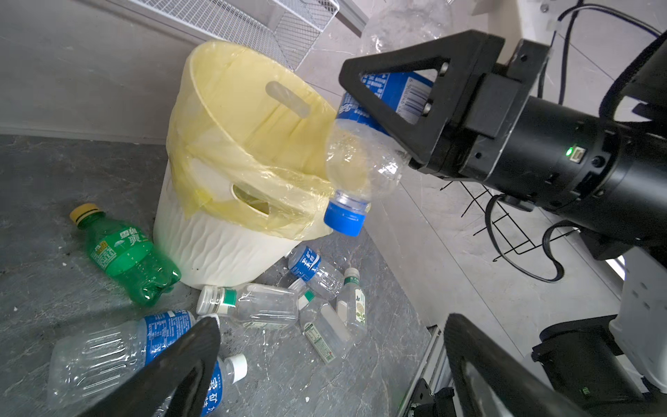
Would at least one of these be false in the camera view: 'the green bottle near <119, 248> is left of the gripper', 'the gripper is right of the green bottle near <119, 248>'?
no
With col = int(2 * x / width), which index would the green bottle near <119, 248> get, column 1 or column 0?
column 0
